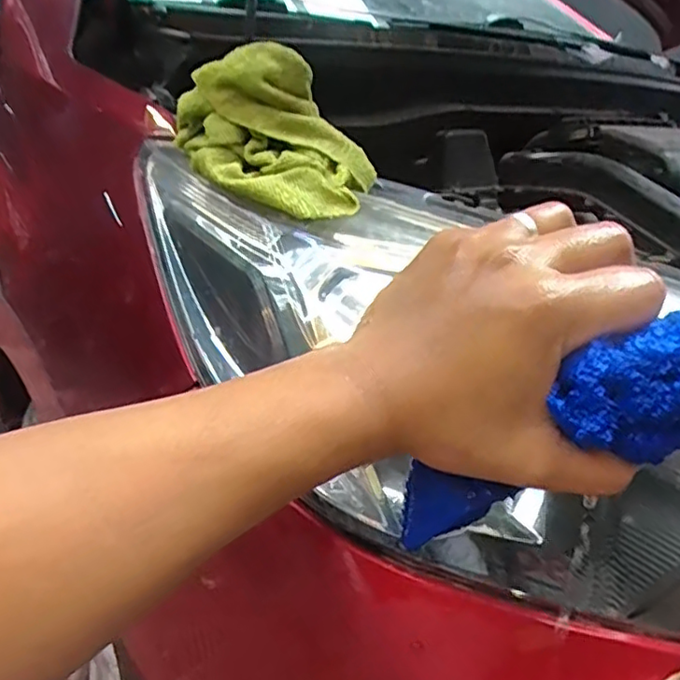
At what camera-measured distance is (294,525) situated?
346 millimetres

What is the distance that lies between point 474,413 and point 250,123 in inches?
9.35

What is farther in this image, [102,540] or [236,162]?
[236,162]

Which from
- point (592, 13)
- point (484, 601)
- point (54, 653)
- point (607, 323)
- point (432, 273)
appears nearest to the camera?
point (54, 653)

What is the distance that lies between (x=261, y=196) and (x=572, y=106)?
0.842 m

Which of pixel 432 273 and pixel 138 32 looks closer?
pixel 432 273

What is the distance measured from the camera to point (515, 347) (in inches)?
9.47

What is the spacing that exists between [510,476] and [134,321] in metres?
1.261

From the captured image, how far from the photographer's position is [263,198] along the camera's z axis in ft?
1.166

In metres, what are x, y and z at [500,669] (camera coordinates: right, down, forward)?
(0.080, 0.165, 0.314)

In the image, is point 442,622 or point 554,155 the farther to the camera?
point 554,155

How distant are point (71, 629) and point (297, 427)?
3.97 inches

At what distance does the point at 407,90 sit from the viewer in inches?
34.18

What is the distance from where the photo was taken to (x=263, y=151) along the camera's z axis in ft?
1.262

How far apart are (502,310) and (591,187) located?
1.997ft

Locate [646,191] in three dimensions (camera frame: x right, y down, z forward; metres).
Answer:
(0.353, -0.170, 0.723)

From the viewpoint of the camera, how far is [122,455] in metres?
0.223

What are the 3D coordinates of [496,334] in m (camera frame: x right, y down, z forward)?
(0.060, -0.002, 0.242)

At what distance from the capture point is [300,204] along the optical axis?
13.98 inches

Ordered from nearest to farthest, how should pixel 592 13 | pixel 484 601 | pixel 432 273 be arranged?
pixel 432 273 < pixel 484 601 < pixel 592 13

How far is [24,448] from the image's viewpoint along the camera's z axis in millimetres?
225

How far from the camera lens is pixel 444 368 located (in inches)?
9.96

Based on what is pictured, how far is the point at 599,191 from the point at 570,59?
1.401 ft
